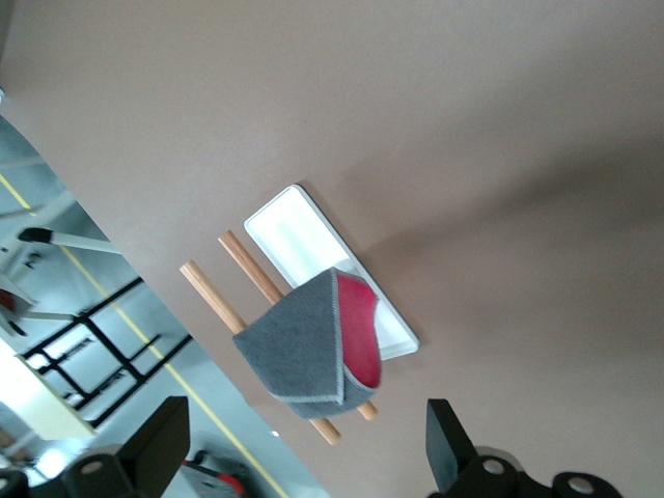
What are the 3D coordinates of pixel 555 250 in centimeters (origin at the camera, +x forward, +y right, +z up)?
(34.1, 18.8, 0.3)

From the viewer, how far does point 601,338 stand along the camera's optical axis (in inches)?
14.31

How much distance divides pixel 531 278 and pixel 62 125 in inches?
24.98

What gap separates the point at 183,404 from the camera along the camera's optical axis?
0.143m

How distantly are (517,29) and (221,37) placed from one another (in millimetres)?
261

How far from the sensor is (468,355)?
1.455 ft

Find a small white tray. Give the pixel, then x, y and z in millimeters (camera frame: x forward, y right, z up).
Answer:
(310, 252), at (473, -29, 1)

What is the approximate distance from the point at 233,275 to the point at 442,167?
336mm

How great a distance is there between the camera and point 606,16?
250 mm

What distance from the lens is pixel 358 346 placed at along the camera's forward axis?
0.403 meters

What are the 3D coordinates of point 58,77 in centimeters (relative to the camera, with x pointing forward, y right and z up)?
(51.6, -35.8, 22.8)

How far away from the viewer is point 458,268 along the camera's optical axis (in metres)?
0.394

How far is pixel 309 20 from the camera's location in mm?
334

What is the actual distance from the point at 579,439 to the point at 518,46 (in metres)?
0.405

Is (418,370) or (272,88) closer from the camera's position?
(272,88)

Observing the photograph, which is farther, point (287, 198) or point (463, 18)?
point (287, 198)

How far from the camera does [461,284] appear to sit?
1.316 feet

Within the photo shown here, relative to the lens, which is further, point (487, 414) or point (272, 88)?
point (487, 414)
